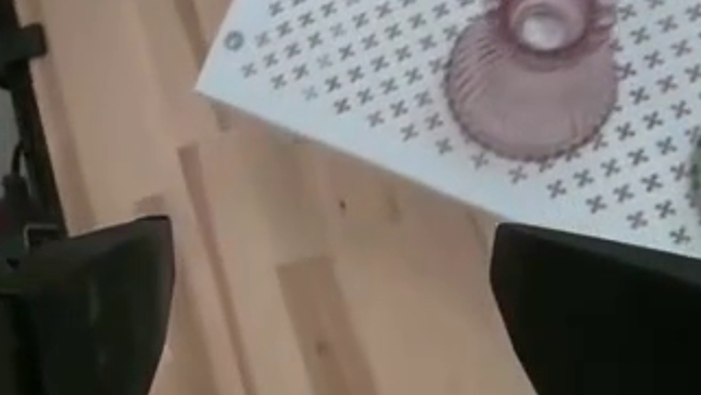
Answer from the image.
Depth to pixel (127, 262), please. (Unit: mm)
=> 86mm.
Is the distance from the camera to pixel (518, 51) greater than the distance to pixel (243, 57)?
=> No.
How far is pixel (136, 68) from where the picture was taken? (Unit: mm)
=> 507mm.
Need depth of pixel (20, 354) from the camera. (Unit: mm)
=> 59mm.
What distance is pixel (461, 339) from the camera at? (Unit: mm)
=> 454mm.
